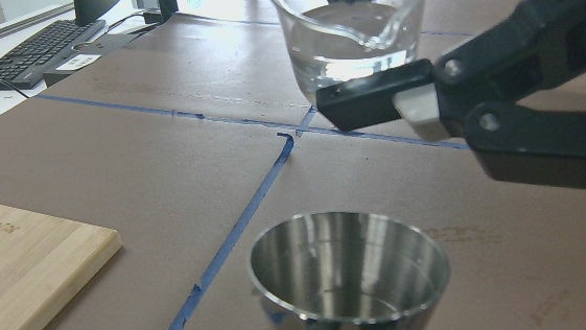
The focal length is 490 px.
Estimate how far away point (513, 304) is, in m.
0.348
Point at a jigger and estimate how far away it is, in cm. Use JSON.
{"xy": [349, 283], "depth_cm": 21.0}
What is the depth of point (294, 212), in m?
0.447
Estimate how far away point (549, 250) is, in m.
0.394
